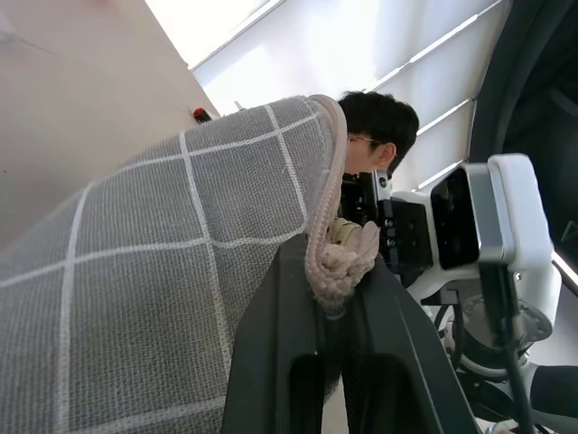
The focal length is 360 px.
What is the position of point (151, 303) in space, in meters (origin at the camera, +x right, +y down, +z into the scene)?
(-0.036, 0.022, 0.091)

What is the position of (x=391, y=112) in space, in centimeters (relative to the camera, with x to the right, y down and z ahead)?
(24.2, -25.4, 85.5)

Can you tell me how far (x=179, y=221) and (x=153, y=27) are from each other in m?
0.751

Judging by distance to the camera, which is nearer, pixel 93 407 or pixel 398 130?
pixel 93 407

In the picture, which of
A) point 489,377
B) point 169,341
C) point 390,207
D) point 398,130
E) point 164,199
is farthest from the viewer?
point 398,130

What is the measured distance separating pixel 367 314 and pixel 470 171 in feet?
0.336

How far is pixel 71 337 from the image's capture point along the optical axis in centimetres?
8.4

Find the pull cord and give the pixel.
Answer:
[338, 263]

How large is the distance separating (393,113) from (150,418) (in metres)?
0.876

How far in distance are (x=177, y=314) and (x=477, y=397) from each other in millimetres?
298

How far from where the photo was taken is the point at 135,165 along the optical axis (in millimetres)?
124

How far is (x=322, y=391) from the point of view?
61 millimetres

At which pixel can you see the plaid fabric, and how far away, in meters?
(171,271), 0.097 meters

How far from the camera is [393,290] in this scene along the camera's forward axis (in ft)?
0.225

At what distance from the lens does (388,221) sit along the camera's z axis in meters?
0.181

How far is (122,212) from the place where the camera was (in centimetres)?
10.9

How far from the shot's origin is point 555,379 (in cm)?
32.5

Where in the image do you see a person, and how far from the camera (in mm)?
[378, 122], 846 mm

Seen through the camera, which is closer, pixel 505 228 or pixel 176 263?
pixel 176 263

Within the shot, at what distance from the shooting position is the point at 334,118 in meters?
0.129
